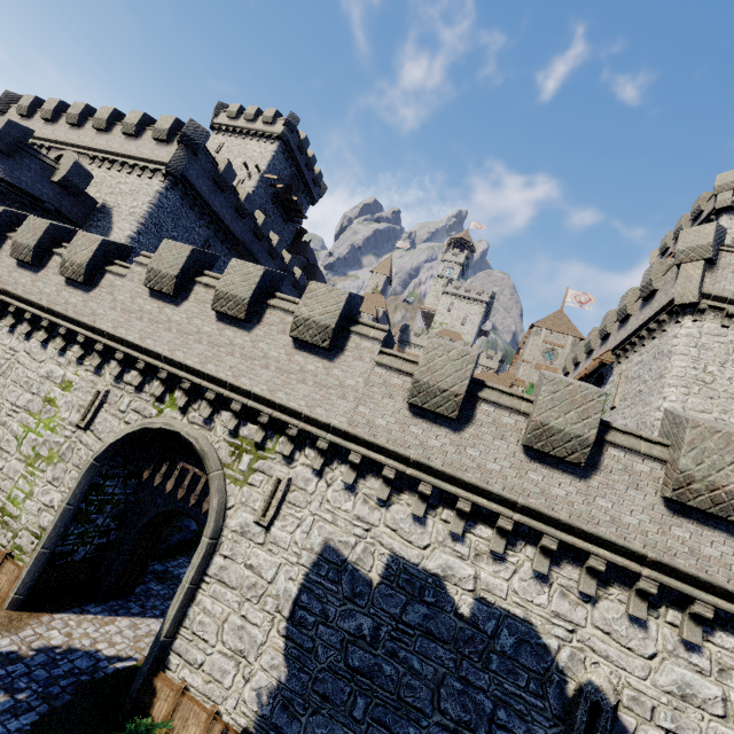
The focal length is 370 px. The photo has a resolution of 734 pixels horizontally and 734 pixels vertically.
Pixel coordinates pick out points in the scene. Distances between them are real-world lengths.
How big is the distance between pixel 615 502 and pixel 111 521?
1580 centimetres

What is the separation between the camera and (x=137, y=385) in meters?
12.2

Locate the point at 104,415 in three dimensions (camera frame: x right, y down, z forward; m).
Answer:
(-8.78, 1.63, 12.30)

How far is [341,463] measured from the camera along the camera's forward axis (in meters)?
10.3

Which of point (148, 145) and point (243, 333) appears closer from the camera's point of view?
point (243, 333)

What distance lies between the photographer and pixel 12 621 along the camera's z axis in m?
10.4

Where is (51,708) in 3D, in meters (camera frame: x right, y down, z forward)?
(-7.31, 7.90, 8.49)

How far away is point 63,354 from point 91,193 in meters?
18.6

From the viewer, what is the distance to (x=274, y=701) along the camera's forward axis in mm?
8828

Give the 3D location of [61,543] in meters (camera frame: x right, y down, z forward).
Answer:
(-9.72, 5.60, 11.67)

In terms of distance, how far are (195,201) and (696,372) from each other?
31.3 m

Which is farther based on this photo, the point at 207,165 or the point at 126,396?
the point at 207,165

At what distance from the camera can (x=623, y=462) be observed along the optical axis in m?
8.47

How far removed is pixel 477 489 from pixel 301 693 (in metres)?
6.44

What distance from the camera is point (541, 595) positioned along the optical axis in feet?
27.6

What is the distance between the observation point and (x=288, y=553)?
977 centimetres

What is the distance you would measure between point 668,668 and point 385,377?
28.4 feet

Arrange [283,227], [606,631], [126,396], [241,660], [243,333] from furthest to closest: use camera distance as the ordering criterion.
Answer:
[283,227]
[126,396]
[243,333]
[241,660]
[606,631]

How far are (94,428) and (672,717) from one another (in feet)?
54.9

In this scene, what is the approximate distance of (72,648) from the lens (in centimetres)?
1032

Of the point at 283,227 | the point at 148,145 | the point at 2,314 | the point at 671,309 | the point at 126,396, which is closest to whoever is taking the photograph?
the point at 126,396

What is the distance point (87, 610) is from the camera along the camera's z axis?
39.3 ft

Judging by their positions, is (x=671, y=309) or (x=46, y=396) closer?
(x=46, y=396)
